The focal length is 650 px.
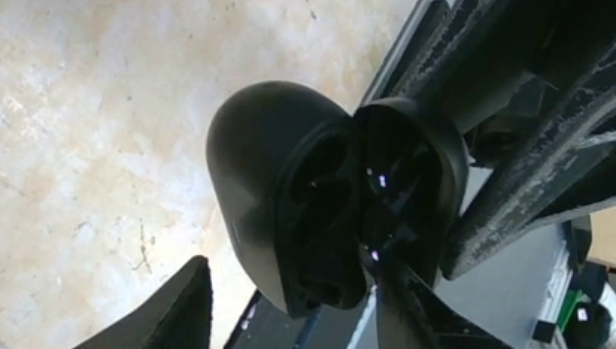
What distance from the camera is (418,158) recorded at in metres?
0.118

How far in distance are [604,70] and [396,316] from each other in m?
0.060

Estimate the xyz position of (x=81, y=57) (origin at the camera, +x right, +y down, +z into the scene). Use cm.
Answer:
(-10.8, -5.6, 30.5)

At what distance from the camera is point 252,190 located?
0.367 ft

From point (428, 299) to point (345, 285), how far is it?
0.030m

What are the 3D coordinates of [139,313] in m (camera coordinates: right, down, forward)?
(-0.028, 0.023, 0.105)

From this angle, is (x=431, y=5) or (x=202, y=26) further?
(x=431, y=5)

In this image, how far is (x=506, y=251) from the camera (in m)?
0.749

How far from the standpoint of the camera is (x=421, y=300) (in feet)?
0.376

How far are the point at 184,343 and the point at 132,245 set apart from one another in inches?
9.63

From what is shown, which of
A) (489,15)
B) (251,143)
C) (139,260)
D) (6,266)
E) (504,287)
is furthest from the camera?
(504,287)

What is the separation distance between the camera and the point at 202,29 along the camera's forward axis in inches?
14.27

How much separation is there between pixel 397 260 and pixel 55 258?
0.222 meters

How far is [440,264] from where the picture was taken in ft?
0.426

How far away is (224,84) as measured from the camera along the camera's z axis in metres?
0.381

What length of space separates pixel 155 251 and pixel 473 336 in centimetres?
27.8

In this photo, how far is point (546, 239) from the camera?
0.859m

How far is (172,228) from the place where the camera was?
1.182 feet

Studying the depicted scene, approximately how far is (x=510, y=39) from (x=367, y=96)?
36.2 cm

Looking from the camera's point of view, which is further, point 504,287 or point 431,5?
point 504,287

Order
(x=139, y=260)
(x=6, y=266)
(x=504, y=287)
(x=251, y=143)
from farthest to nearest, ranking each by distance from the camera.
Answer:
1. (x=504, y=287)
2. (x=139, y=260)
3. (x=6, y=266)
4. (x=251, y=143)

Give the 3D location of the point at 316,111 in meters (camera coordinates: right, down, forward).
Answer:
(0.001, -0.011, 0.112)

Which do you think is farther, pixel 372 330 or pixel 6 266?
pixel 372 330
